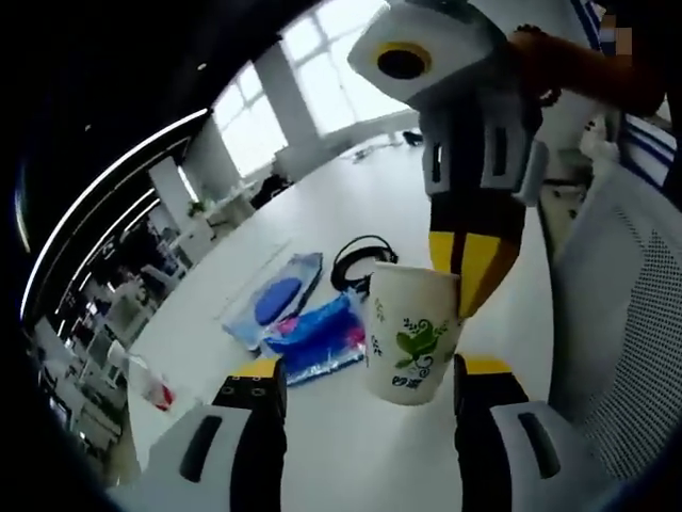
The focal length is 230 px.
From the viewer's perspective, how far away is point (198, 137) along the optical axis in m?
3.607

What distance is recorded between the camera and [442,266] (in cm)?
12.0

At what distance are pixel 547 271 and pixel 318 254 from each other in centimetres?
37.0

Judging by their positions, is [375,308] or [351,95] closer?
[375,308]

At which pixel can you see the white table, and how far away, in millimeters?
[351,447], 161 millimeters

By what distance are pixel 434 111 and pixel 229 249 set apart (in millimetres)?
873

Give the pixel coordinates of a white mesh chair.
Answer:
(629, 309)

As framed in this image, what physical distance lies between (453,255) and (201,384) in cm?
42.9

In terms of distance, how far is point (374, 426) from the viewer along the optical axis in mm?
174

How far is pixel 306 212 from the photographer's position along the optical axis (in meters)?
0.711

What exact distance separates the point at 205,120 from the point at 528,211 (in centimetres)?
547.4

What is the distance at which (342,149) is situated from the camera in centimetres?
257.9

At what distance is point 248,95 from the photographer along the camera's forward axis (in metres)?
2.501

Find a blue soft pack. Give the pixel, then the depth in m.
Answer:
[313,340], 0.258 m

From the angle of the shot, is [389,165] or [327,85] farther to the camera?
[327,85]

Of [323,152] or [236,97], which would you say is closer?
[323,152]

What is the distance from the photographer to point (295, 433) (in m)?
0.186

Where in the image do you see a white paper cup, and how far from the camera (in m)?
(409, 334), 0.113 m

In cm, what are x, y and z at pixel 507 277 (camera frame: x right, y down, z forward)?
(18.6, 2.0, 24.7)

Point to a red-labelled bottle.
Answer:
(149, 384)

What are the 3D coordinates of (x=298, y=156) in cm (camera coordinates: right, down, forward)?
(-45.4, -75.0, 143.9)

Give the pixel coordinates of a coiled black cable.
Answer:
(361,262)

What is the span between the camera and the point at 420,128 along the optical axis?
13.0 cm
